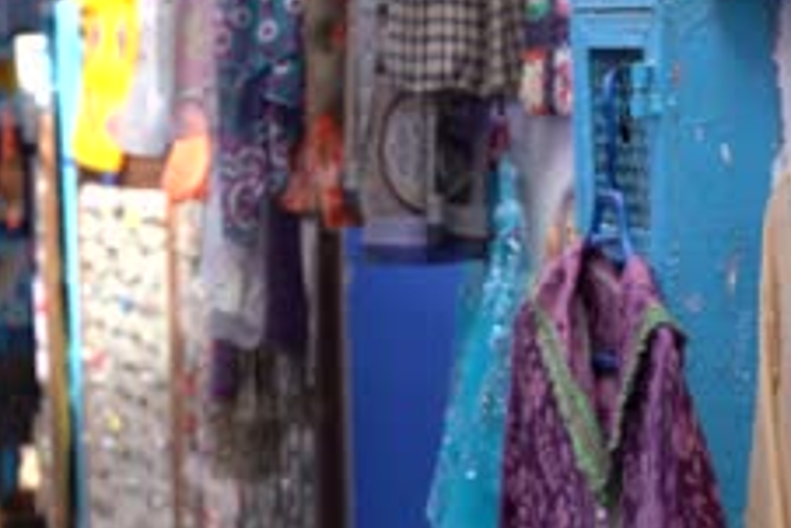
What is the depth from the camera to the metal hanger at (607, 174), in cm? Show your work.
Edge pixels: (607, 69), (622, 261)
Actual span across the line of sight ≈ 18.9 cm
Span in pixels = √((622 - 607)² + (261 - 69)²) = 193 px
Focal length ≈ 2460 px
Depth = focal length · actual span / span in pixels = 2460 · 18.9 / 193 = 240.9 cm
